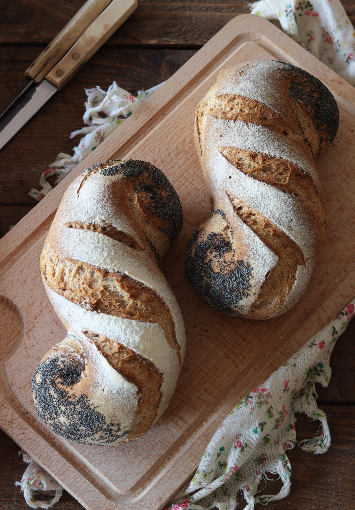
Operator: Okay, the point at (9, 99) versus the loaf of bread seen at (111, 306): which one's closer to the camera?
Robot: the loaf of bread seen at (111, 306)
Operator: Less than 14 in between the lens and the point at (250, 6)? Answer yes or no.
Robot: no
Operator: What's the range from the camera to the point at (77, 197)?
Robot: 47.8 cm
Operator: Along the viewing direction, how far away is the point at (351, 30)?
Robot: 56.6 cm
